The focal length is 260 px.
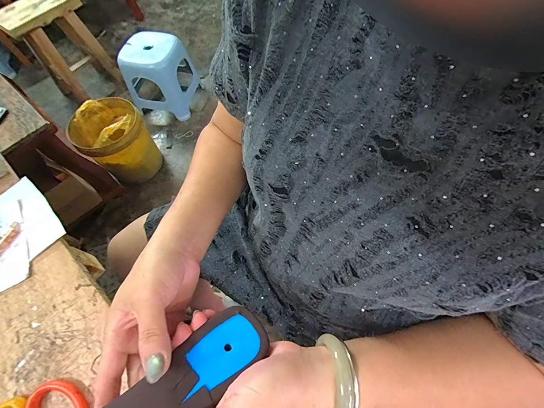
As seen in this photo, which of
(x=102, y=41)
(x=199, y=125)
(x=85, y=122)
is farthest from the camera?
(x=102, y=41)

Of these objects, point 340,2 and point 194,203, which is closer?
point 340,2

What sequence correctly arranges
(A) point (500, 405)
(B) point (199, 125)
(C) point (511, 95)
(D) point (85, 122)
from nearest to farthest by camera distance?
1. (C) point (511, 95)
2. (A) point (500, 405)
3. (D) point (85, 122)
4. (B) point (199, 125)

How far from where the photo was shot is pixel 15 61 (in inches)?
64.08

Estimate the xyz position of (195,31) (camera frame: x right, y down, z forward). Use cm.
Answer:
(-52.3, -118.8, 176.6)

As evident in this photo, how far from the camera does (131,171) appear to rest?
1120mm

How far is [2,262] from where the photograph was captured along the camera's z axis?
1.095 feet

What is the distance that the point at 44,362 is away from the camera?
283 mm

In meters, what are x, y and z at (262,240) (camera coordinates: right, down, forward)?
(-0.012, 0.047, 0.329)

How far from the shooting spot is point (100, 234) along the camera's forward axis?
1145mm

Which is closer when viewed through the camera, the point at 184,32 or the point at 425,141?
the point at 425,141

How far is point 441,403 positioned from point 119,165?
1184 millimetres

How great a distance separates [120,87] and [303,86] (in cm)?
169.0

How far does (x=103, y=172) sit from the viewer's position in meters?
1.07

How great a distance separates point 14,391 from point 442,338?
0.43 meters

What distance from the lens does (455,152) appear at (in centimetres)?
15.0

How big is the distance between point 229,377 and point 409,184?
199mm

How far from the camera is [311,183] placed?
0.22 meters

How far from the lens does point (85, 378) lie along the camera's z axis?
275mm

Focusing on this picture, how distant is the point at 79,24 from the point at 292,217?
166.0 cm

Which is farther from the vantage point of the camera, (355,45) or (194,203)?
(194,203)

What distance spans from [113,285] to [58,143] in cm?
69.4

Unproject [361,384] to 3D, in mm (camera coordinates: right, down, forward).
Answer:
(71, 142, 203)
